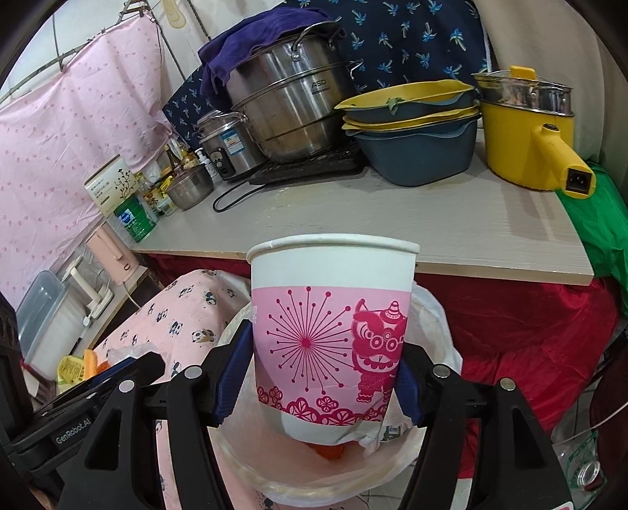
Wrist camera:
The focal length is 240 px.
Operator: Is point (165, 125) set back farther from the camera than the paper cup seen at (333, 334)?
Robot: yes
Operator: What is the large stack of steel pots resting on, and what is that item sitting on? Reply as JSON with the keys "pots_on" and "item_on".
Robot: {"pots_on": "black flat cooktop", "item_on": "counter"}
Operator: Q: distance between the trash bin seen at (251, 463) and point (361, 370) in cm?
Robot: About 17.3 centimeters apart.
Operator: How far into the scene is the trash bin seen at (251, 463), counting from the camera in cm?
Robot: The depth is 15.8 centimeters.
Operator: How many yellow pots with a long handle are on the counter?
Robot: There is one yellow pot with a long handle.
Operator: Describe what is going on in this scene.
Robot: A black gripper with blue pads is holding a white and pink paper cup over a lined bin. Behind it is a pale counter with steel pots, stacked blue and yellow basins, and a yellow pot. Pink, red and dark blue fabrics hang around the cluttered space.
